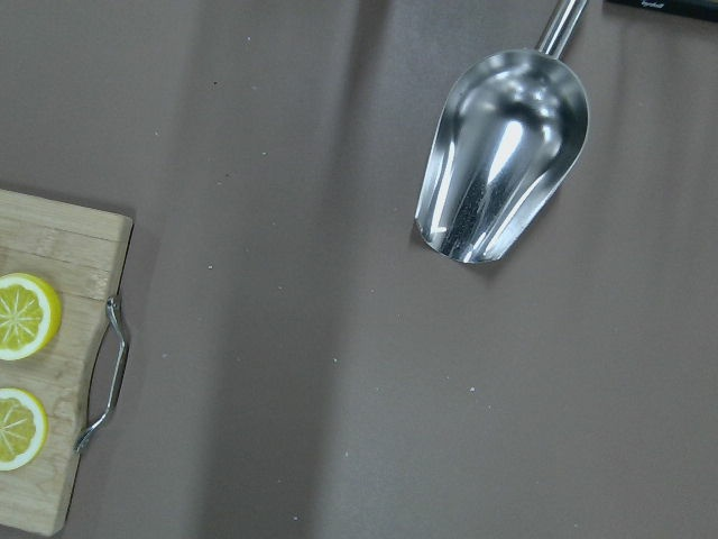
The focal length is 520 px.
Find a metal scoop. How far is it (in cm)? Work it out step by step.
Position in the image: (509, 137)
Endpoints: (468, 261), (547, 24)
Size in pixels = sqrt((547 - 468)^2 + (261 - 24)^2) = 250 px
True size ≈ 18.4 cm
Depth = focal length * true size / size in pixels = 520 * 18.4 / 250 = 38.3 cm
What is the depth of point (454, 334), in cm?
38.1
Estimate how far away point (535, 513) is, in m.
0.37
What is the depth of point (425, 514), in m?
0.38
